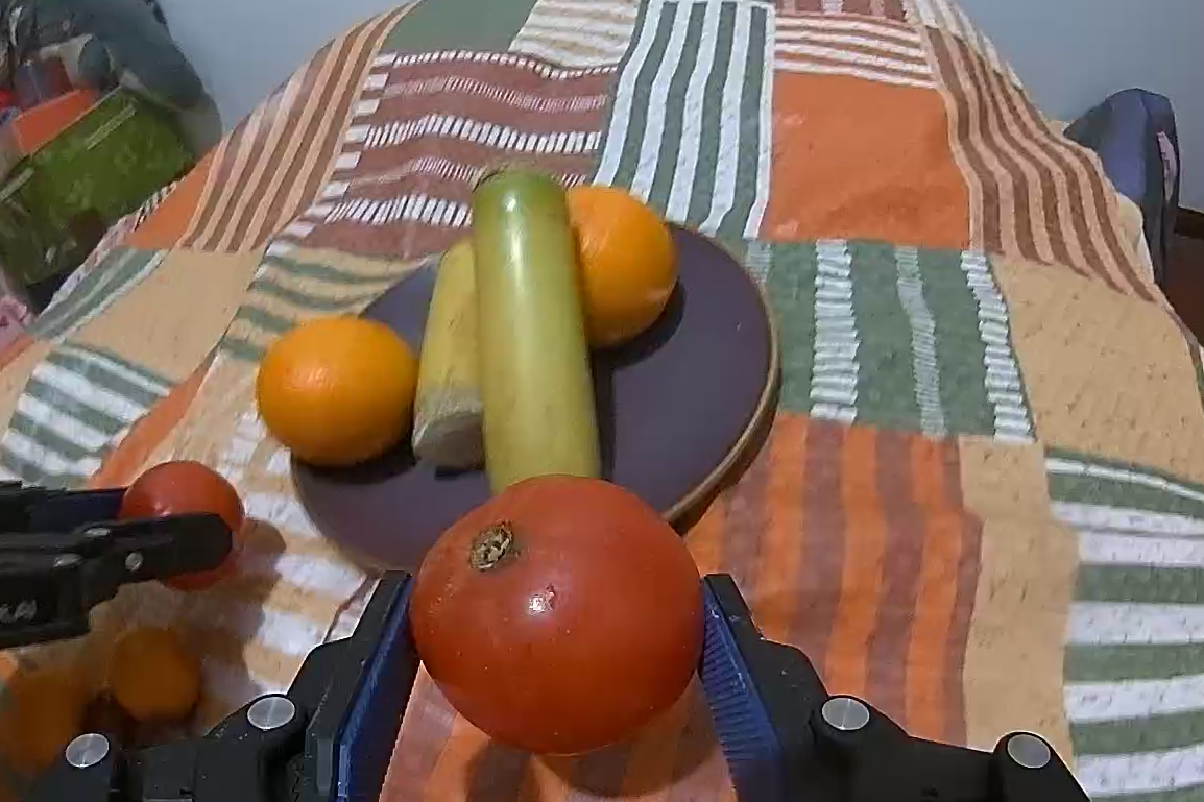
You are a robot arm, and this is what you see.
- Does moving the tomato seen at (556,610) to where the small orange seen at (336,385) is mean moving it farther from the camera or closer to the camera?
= farther
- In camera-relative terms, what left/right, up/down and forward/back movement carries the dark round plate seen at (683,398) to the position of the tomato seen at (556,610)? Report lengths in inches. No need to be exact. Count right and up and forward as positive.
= -2, -1, -5
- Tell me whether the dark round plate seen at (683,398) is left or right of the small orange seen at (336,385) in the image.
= right
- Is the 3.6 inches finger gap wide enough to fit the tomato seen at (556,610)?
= yes
